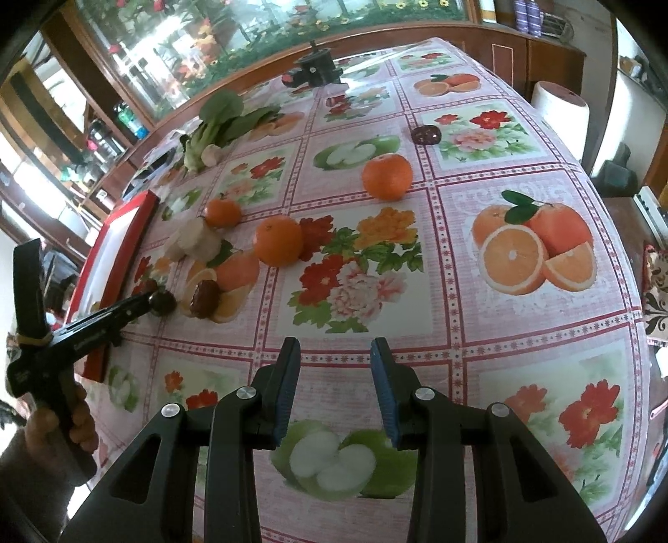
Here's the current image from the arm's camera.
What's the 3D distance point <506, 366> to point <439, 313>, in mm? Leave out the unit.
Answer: 49
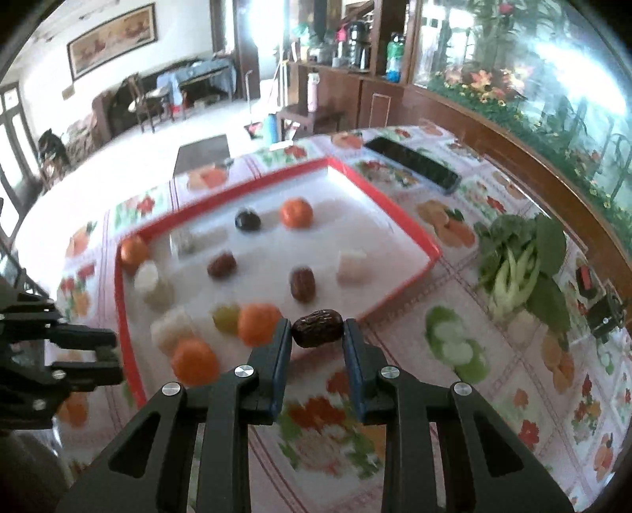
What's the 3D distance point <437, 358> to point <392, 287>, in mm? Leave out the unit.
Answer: 79
